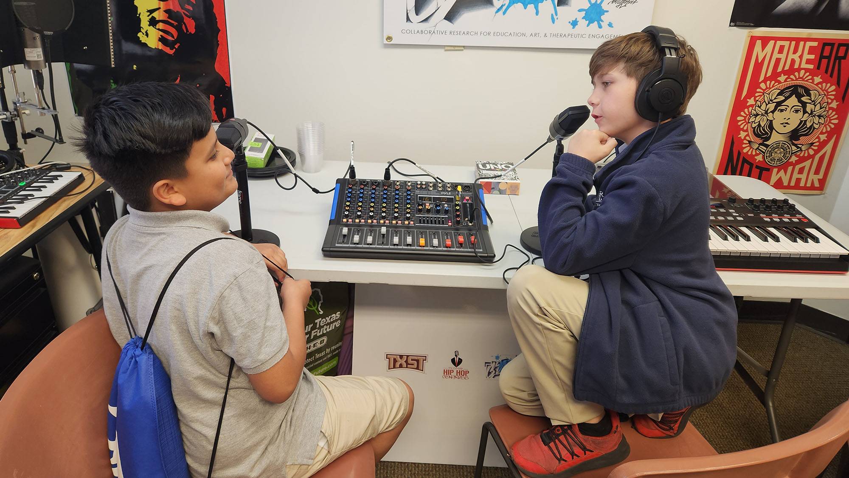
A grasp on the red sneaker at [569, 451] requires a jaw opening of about 0.1 m.
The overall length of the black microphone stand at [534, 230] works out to 0.3 m.
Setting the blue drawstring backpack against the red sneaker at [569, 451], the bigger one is the blue drawstring backpack.
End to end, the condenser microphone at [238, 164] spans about 0.3 m.
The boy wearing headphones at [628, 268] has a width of 0.4 m.
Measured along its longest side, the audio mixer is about 0.4 m.
